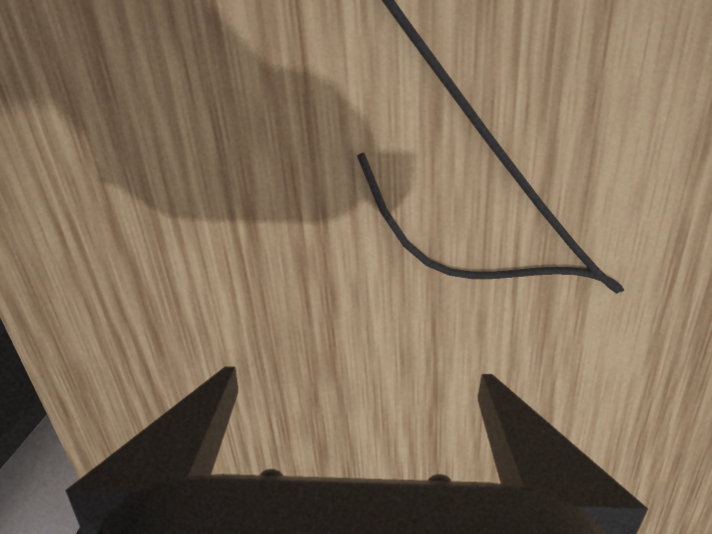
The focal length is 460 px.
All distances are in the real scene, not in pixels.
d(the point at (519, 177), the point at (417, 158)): 0.047 m
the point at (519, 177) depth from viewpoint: 0.212 m
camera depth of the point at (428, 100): 0.202 m
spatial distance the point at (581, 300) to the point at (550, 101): 0.105 m
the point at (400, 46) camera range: 0.193 m
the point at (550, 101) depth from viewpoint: 0.201 m
